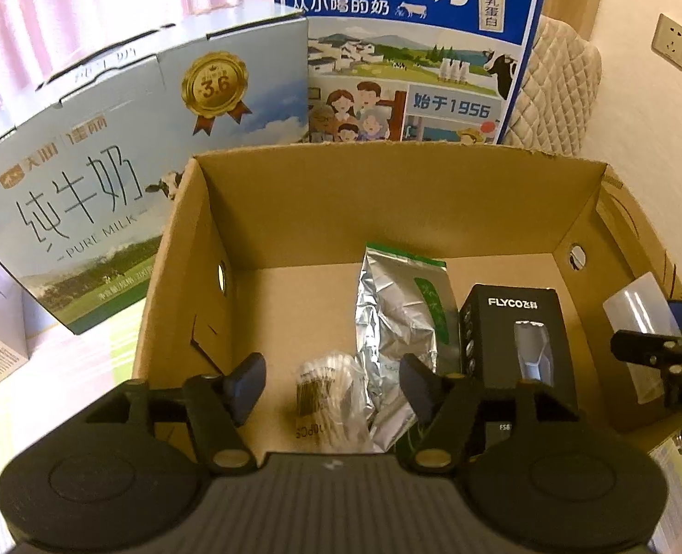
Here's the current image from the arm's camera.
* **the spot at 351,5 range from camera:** 21.1 cm
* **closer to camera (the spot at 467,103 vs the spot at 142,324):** the spot at 142,324
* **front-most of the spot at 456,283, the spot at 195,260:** the spot at 195,260
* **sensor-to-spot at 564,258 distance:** 29.8 cm
